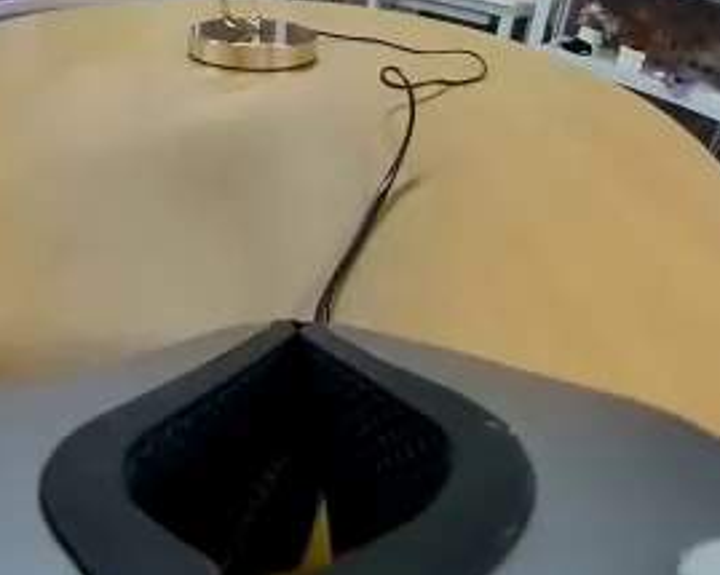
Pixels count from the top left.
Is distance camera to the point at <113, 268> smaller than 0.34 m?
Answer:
yes
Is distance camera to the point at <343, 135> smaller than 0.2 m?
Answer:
no
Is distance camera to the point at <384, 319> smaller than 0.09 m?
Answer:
no
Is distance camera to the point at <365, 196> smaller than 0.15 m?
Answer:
no
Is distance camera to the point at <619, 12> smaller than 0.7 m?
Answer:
no
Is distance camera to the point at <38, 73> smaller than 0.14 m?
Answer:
no
